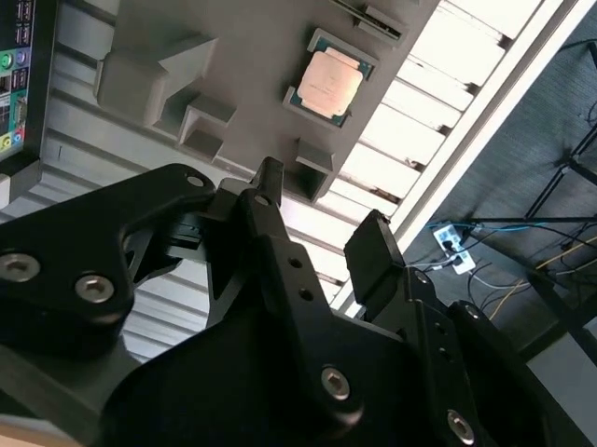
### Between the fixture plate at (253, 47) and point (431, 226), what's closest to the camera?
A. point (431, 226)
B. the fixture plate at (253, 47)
B

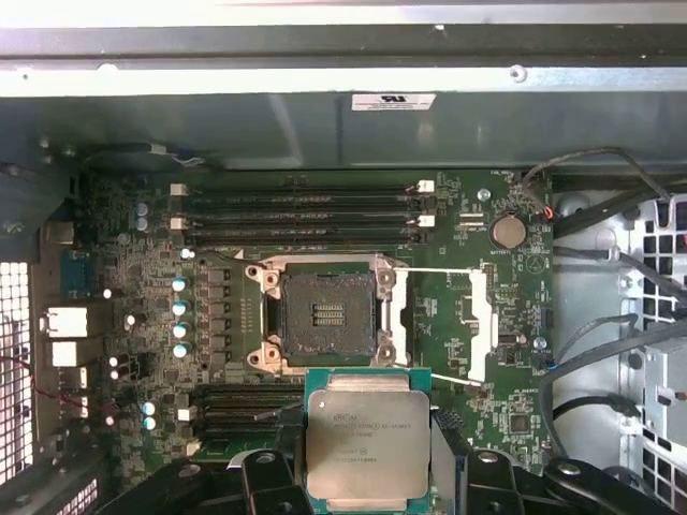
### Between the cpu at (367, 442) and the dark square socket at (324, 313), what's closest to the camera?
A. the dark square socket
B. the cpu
B

